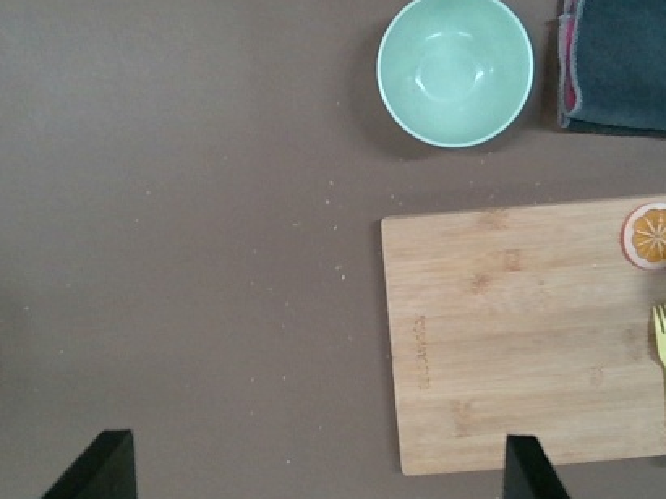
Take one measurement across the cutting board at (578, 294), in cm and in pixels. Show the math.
Real size ≈ 23.6 cm
Edges: (571, 203), (593, 460)
Apparent size = sqrt((593 - 571)^2 + (460 - 203)^2) = 258 px
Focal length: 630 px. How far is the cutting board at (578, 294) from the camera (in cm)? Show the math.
Depth = focal length * real size / apparent size = 630 * 23.6 / 258 = 57.6 cm
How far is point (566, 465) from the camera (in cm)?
57.3
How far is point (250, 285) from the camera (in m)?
0.555
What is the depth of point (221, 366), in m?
0.566
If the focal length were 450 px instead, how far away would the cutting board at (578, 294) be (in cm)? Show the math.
Depth = focal length * real size / apparent size = 450 * 23.6 / 258 = 41.2 cm
